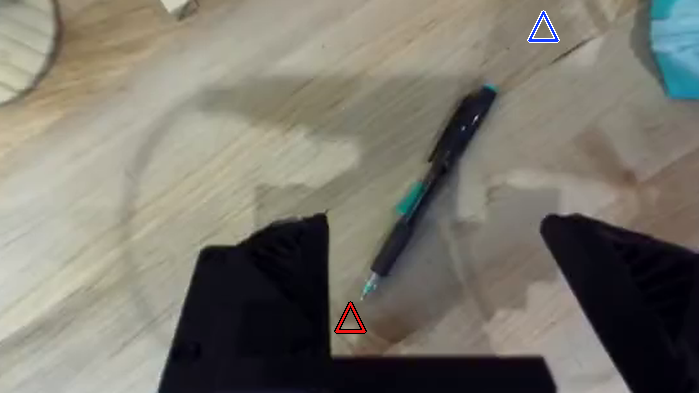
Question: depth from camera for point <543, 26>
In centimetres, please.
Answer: 28.4 cm

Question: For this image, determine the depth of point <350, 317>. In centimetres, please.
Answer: 28.9 cm

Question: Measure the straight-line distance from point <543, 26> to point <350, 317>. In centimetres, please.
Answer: 21.0 cm

